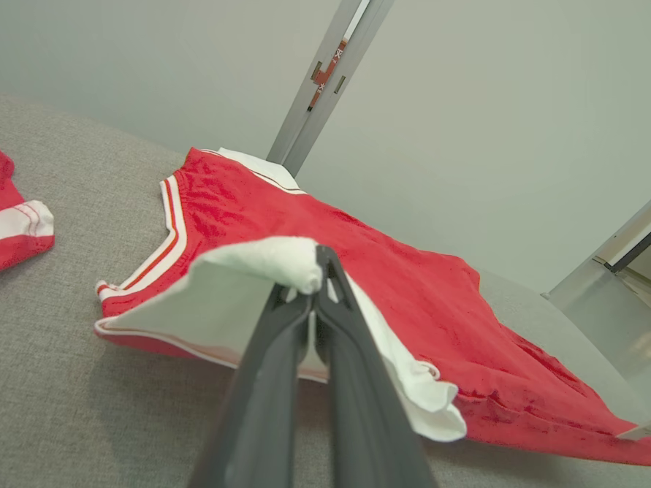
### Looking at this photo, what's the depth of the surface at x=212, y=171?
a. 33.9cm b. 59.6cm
a

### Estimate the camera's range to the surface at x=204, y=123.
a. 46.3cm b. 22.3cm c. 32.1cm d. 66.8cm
d

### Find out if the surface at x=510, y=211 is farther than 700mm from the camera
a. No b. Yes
b

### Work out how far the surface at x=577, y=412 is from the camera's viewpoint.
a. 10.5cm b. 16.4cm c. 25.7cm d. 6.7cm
c

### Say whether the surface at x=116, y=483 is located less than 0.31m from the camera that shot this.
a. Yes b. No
a

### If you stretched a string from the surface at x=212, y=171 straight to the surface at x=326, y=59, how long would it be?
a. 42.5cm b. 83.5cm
a

